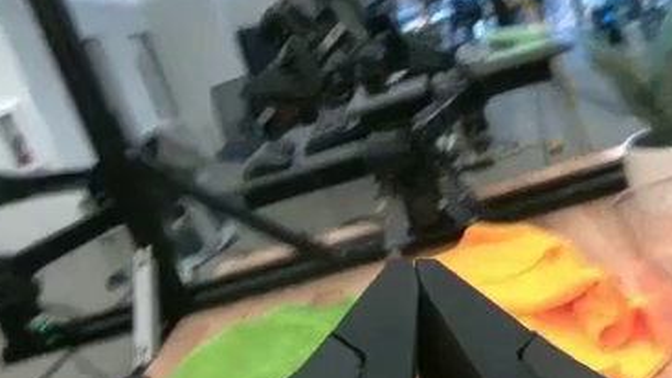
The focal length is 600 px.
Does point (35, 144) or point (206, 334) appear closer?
point (206, 334)

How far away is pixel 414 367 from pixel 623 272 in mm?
546

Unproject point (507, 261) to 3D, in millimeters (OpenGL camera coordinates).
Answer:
(183, -77, -632)

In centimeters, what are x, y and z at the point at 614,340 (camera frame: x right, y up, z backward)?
(21.2, -11.6, -44.8)

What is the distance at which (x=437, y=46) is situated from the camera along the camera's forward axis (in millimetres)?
798

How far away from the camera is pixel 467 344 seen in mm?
74

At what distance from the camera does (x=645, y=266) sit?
0.545m

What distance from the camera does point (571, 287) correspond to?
48.7 centimetres

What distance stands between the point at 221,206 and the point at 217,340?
0.217 meters

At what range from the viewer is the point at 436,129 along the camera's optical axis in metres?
0.748

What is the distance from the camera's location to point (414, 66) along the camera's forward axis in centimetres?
74.8

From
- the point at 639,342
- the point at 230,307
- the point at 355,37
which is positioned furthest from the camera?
the point at 230,307

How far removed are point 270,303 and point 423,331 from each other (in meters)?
0.697

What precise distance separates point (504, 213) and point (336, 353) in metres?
0.724

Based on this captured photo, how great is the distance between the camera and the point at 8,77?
3.792 metres

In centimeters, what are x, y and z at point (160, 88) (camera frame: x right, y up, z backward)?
(-123.4, 70.9, -429.6)

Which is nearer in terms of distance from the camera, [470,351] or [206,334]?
[470,351]

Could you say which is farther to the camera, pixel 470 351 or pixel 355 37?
pixel 355 37

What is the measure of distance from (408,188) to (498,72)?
0.413 m

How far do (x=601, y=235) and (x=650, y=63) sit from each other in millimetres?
189

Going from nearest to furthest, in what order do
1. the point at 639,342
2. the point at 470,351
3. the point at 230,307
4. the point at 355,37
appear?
the point at 470,351 → the point at 639,342 → the point at 355,37 → the point at 230,307

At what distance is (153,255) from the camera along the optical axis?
0.807 meters

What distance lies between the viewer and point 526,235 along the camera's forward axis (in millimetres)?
658
